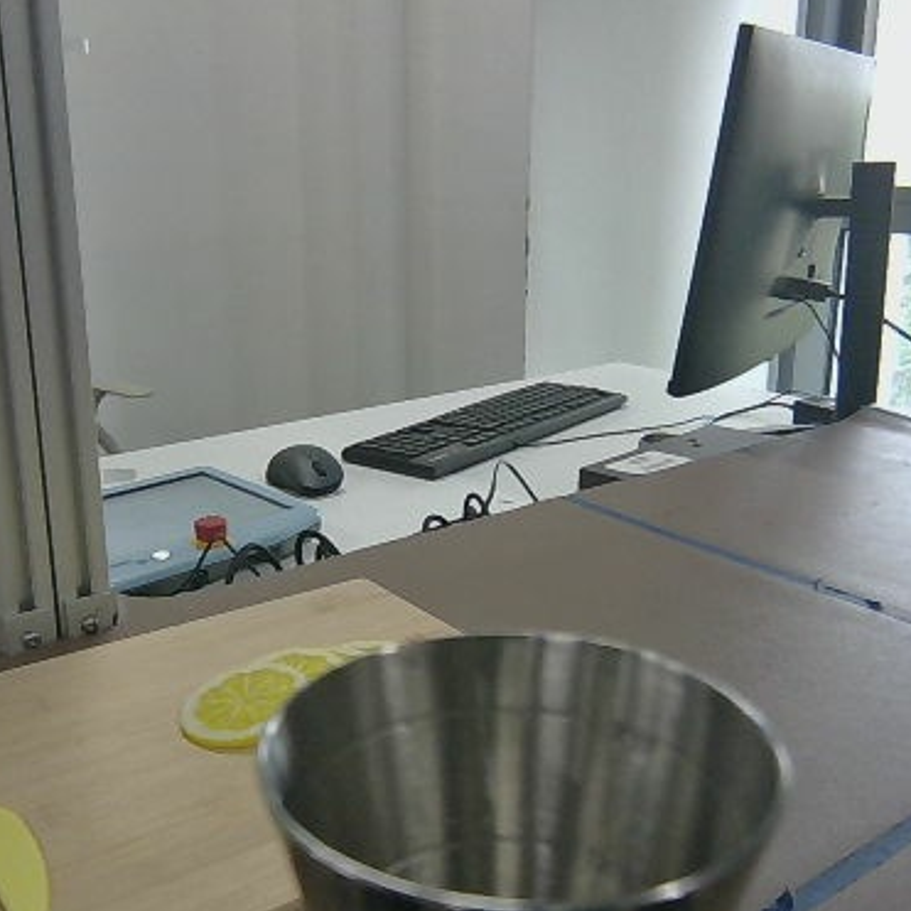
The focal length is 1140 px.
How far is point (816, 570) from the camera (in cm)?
72.1
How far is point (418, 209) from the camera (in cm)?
263.3
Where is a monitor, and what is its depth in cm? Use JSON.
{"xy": [794, 116], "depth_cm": 105.0}
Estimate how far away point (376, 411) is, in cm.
156.0
